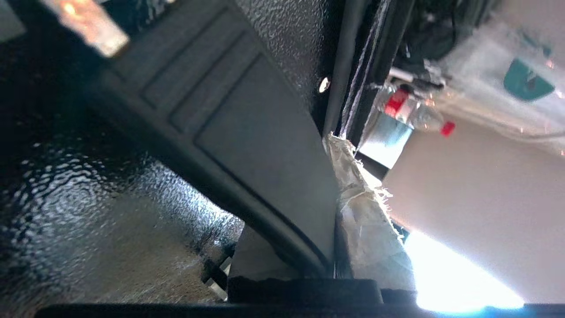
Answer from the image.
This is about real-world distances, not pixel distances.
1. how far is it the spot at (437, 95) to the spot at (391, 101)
Approximately 10.6 cm
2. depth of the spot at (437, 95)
Approximately 50.6 cm
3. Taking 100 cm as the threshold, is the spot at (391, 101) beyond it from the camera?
No
